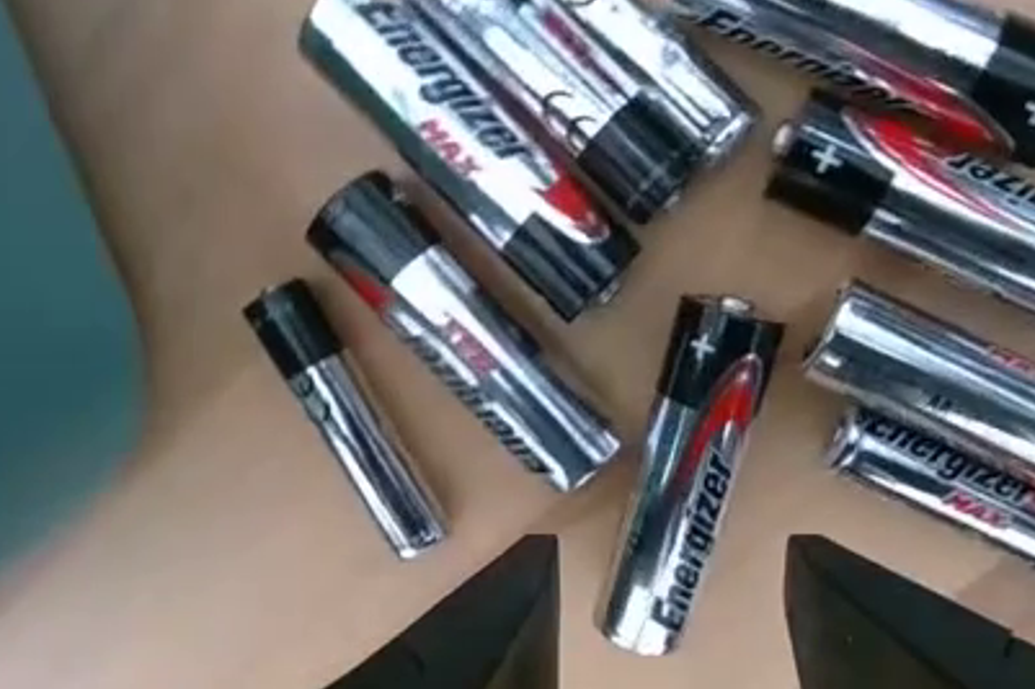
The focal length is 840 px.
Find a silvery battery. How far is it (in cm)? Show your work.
Position in the image: (933, 378)
Endpoints: (986, 457), (1031, 361)
Span in pixels = √((1031 − 986)² + (457 − 361)²) = 106 px
True span ≈ 1.3 cm
Depth = focal length × true span ÷ span in pixels = 840 × 1.3 ÷ 106 = 10.3 cm
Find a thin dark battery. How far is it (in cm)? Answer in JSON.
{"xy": [1031, 519], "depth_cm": 10.8}
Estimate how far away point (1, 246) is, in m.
0.099
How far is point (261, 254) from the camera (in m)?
0.123
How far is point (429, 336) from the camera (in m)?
0.110
